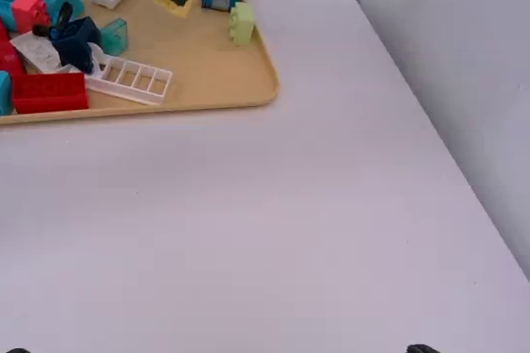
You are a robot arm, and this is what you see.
Q1. how wide is the red block near (51, 93), more than 3 inches?
A1. No

Q2. Determine the length of the red block near (51, 93). Answer in inches.
A2. 2.6 inches

